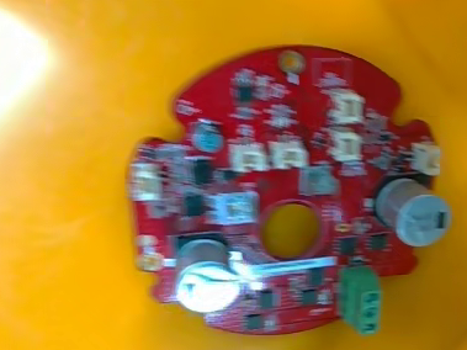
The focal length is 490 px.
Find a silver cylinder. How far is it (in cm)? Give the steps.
Location: (417, 216)
Edge pixels: (386, 184), (439, 237)
Apparent size = sqrt((439 - 386)^2 + (237 - 184)^2) = 75 px
True size ≈ 2.1 cm
Distance = focal length * true size / apparent size = 490 * 2.1 / 75 = 13.7 cm
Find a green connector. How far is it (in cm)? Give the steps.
Location: (360, 298)
Edge pixels: (360, 266), (360, 333)
Apparent size = 333 - 266 = 67 px
True size ≈ 2.0 cm
Distance = focal length * true size / apparent size = 490 * 2.0 / 67 = 14.6 cm
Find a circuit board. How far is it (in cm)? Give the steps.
Location: (330, 134)
Edge pixels: (133, 208), (438, 171)
Apparent size = sqrt((438 - 133)^2 + (208 - 171)^2) = 307 px
True size ≈ 8.8 cm
Distance = focal length * true size / apparent size = 490 * 8.8 / 307 = 14.0 cm
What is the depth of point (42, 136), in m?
0.137
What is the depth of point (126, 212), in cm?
14.4
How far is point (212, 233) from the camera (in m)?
0.141
